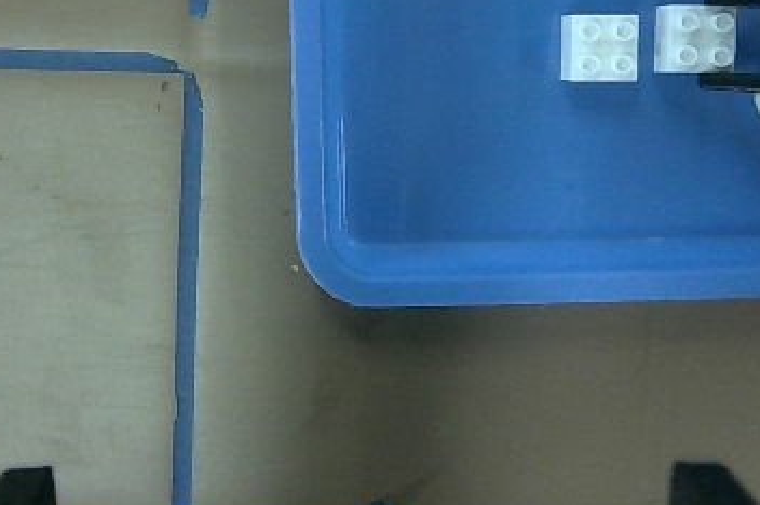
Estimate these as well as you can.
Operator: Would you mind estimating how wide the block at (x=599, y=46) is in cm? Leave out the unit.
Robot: 3.5
